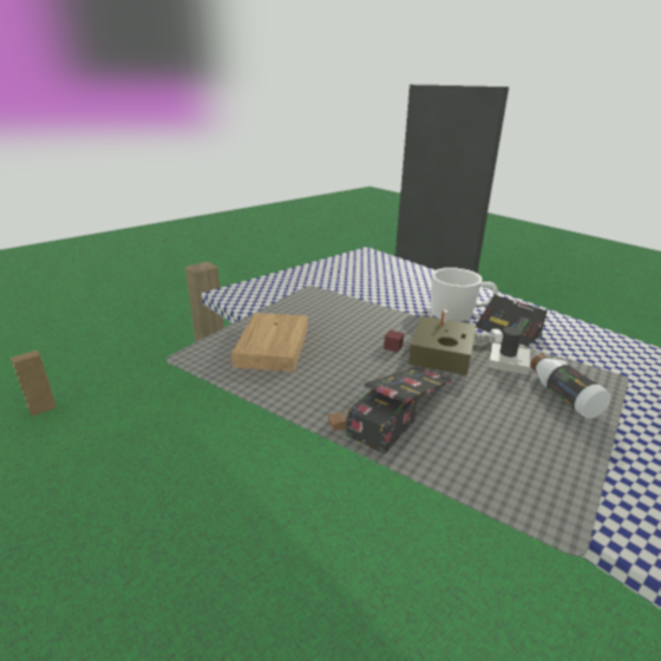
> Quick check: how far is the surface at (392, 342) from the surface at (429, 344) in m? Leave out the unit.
0.073
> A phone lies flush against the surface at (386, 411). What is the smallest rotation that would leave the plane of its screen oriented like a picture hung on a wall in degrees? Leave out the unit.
90
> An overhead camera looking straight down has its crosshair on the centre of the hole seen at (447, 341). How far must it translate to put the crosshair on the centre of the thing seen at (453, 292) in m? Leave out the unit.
0.207
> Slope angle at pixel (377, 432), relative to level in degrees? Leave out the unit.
90
